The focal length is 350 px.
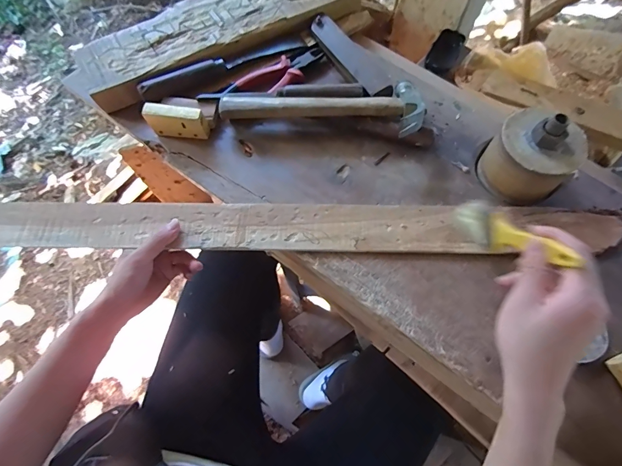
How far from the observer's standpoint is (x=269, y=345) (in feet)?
3.275

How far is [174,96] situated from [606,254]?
631mm

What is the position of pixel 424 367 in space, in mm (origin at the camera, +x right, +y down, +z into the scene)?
(157, 185, 471)

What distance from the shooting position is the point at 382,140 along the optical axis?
493 millimetres

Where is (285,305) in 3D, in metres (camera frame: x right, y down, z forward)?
(-0.079, 0.239, 1.150)

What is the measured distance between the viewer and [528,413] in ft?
0.912

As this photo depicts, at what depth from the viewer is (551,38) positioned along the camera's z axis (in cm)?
176.7

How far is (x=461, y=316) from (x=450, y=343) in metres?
0.034

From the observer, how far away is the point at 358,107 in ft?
1.563

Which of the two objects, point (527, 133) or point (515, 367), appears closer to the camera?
point (515, 367)

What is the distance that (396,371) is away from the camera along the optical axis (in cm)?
57.1

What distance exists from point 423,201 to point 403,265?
0.321 feet

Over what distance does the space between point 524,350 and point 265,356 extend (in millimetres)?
833

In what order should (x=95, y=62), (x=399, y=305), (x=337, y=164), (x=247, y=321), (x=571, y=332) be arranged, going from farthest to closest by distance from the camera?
(x=247, y=321) > (x=95, y=62) > (x=337, y=164) > (x=399, y=305) > (x=571, y=332)

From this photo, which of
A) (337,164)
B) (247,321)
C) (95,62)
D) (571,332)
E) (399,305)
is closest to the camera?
(571,332)

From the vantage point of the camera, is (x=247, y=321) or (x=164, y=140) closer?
(x=164, y=140)

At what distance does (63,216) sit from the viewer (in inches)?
18.67

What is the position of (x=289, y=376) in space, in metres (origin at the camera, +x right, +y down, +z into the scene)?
(-0.063, 0.430, 1.048)

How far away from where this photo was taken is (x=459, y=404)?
44.8cm

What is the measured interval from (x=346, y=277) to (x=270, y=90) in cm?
30.5

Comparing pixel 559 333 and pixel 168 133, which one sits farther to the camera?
pixel 168 133

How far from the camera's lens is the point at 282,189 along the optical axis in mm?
484

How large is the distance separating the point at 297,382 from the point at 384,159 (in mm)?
791
